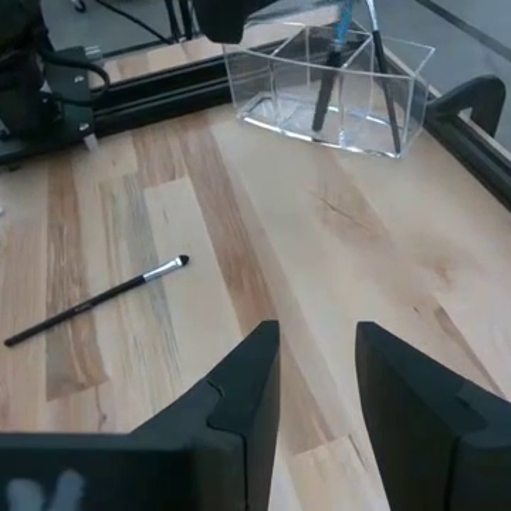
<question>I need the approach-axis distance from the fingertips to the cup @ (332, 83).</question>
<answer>Around 32.3 cm forward.</answer>
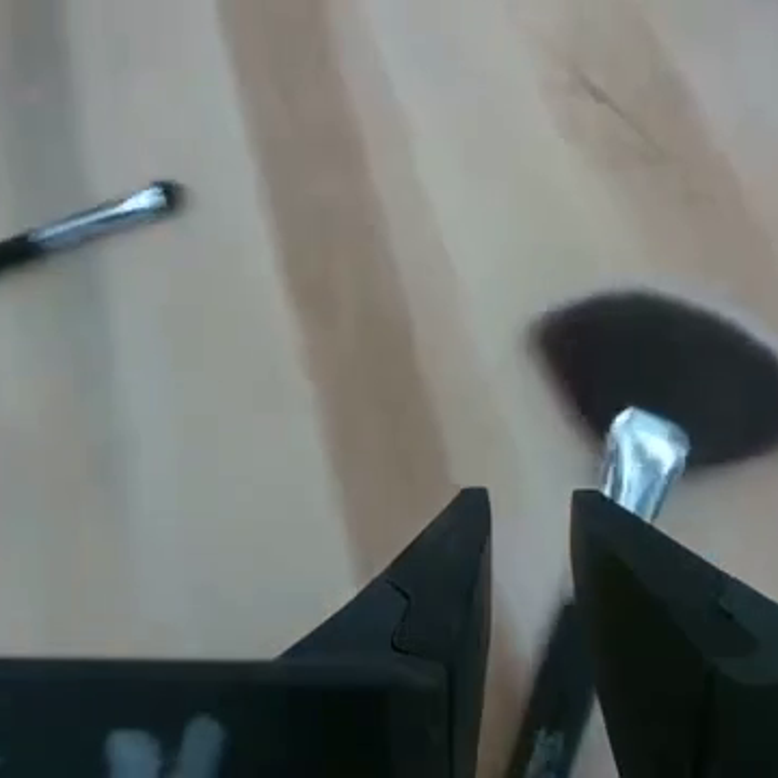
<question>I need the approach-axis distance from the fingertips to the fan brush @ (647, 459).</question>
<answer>Around 5.4 cm forward.</answer>
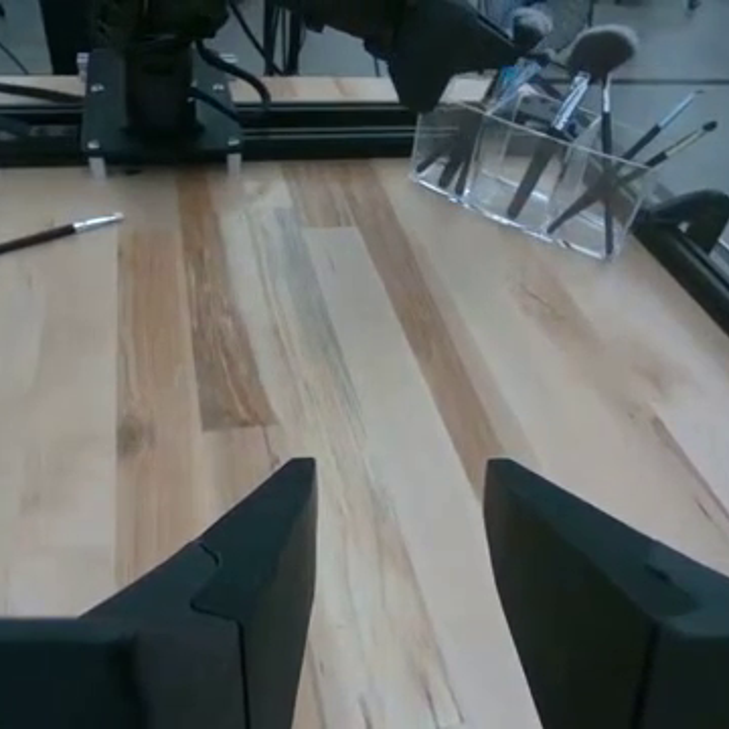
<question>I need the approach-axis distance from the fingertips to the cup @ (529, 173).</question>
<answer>Around 42.3 cm forward.</answer>
